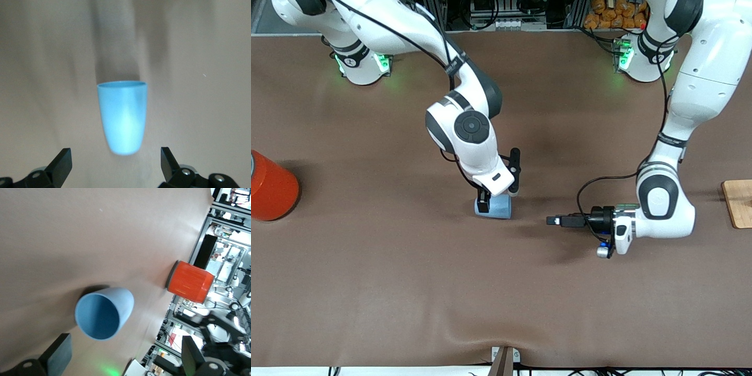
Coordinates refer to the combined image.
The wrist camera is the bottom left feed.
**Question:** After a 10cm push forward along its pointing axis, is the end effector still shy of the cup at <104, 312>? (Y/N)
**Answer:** Y

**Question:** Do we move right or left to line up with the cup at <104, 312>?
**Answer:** It's left for the cup at <104, 312>.

